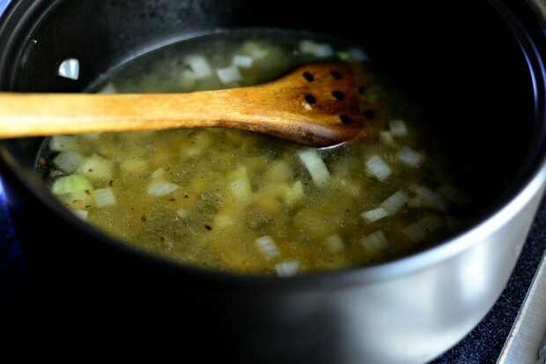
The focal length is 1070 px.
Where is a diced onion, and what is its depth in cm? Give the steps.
Location: (70, 184)
Edge pixels: (51, 187), (90, 182)
Size in pixels = √((90 − 51)² + (187 − 182)²) = 39 px
Physical size ≈ 1.8 cm
Depth = focal length × physical size / size in pixels = 1070 × 1.8 / 39 = 49.4 cm
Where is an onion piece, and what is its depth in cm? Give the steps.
Location: (423, 227)
Edge pixels: (406, 235), (443, 219)
Size in pixels = √((443 − 406)² + (235 − 219)²) = 40 px
Physical size ≈ 1.8 cm
Depth = focal length × physical size / size in pixels = 1070 × 1.8 / 40 = 48.1 cm
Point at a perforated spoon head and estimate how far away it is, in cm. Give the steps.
Location: (314, 105)
Edge pixels: (249, 128), (359, 100)
Size in pixels = √((359 − 249)² + (128 − 100)²) = 114 px
Physical size ≈ 5.5 cm
Depth = focal length × physical size / size in pixels = 1070 × 5.5 / 114 = 51.6 cm
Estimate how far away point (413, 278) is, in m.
0.386
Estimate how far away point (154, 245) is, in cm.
47.6
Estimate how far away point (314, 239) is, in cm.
48.0
